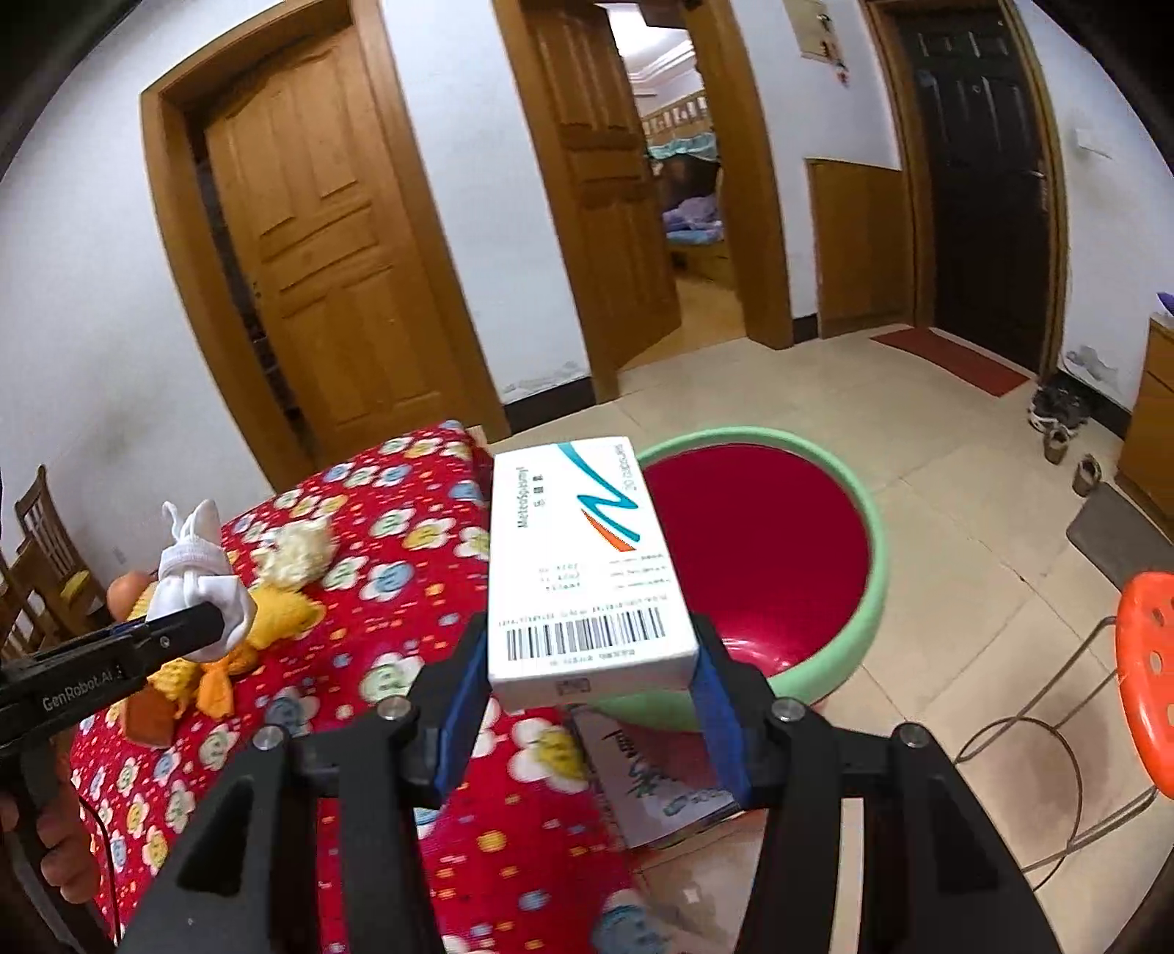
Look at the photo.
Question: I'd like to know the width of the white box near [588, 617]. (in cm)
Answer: About 5 centimetres.

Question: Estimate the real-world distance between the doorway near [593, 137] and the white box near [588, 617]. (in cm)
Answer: About 208 centimetres.

